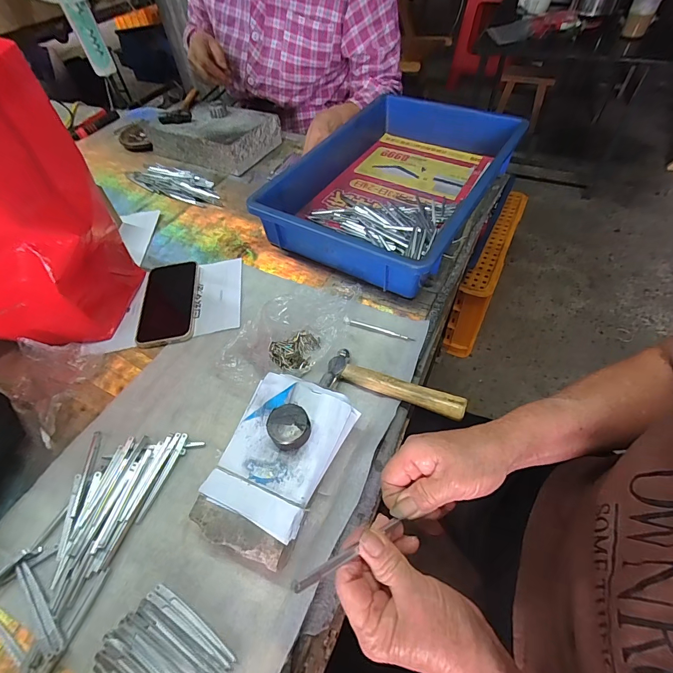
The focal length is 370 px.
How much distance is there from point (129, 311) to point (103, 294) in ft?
0.144

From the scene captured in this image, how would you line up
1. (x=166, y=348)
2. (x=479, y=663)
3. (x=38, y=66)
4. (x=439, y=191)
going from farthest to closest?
1. (x=38, y=66)
2. (x=439, y=191)
3. (x=166, y=348)
4. (x=479, y=663)

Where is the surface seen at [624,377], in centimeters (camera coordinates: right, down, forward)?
(23.8, 3.4, 30.5)

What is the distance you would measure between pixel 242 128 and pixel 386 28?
32.9 centimetres

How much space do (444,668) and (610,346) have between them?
3.479ft

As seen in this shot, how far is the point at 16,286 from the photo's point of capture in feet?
1.343

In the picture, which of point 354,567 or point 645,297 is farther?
point 645,297

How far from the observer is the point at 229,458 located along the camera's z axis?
34.2cm

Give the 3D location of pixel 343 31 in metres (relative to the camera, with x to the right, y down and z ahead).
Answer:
(0.012, -0.564, 0.680)

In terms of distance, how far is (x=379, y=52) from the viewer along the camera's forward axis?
704 mm

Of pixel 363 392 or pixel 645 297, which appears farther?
pixel 645 297

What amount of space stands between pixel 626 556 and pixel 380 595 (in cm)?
15.2

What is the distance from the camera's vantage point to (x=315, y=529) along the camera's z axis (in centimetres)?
33.7

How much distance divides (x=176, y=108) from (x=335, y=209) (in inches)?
15.66

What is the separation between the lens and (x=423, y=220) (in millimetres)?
550

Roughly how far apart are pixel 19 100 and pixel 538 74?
5.900ft

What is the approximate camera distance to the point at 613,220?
126.4 centimetres

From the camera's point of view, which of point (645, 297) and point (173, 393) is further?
point (645, 297)

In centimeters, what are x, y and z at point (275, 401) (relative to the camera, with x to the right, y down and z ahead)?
(-6.1, 6.5, 36.8)

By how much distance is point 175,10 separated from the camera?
1.220m

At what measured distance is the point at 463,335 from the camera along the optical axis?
1001 mm

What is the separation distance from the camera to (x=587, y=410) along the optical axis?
0.294m

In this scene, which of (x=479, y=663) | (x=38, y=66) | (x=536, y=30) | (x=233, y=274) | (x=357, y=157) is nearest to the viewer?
(x=479, y=663)
